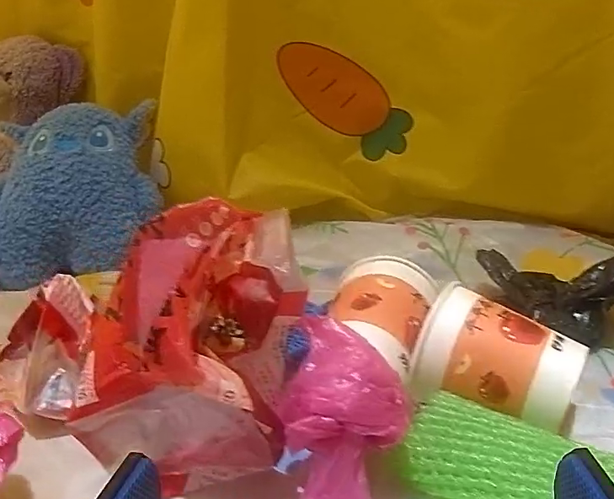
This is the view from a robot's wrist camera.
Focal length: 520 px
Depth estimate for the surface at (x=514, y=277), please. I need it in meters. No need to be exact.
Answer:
0.37
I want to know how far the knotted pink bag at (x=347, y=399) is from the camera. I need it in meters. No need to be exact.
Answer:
0.19
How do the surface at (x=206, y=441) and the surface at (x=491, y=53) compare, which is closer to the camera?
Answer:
surface at (x=206, y=441)
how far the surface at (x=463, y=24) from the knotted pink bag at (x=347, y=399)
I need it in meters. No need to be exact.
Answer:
0.40
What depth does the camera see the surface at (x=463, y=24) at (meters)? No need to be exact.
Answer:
0.45
